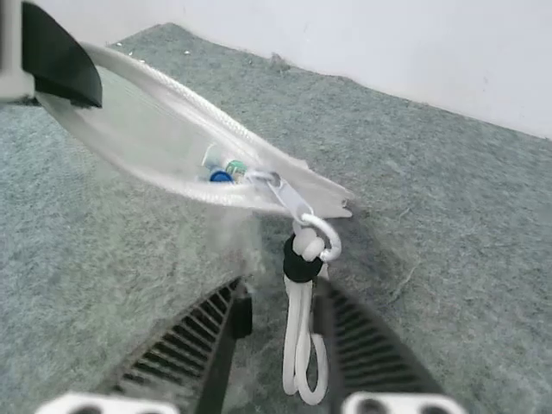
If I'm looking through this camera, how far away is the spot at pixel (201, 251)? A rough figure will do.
Looks like 0.29 metres.
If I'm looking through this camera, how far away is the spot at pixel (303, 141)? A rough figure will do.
Looks like 0.37 metres.
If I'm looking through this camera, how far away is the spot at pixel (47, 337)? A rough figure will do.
Looks like 0.25 metres.
